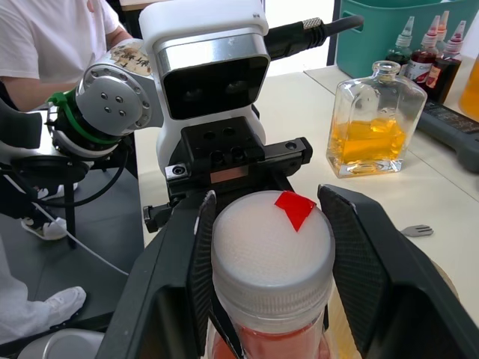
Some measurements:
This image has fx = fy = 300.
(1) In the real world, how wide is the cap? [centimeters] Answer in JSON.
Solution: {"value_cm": 3.3}
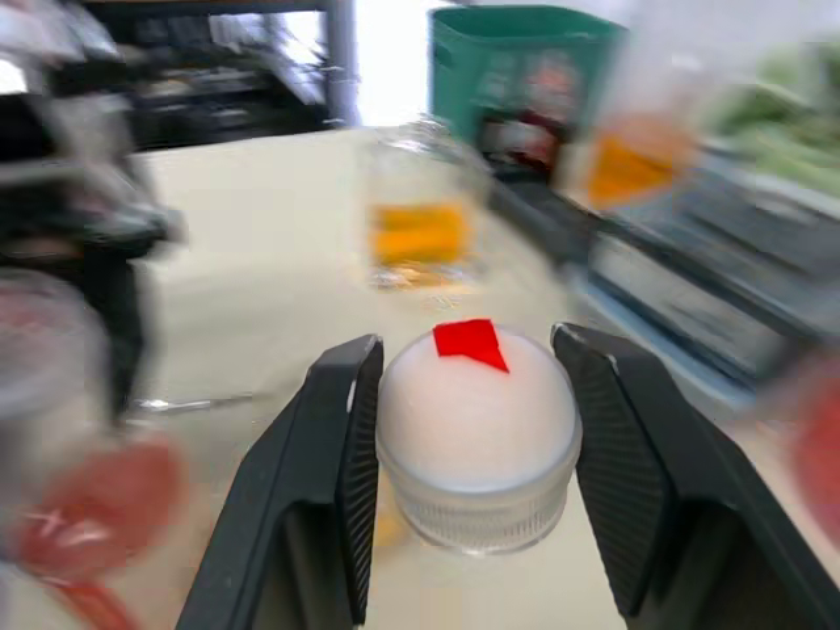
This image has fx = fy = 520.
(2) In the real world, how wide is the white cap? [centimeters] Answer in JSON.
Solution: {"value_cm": 3.3}
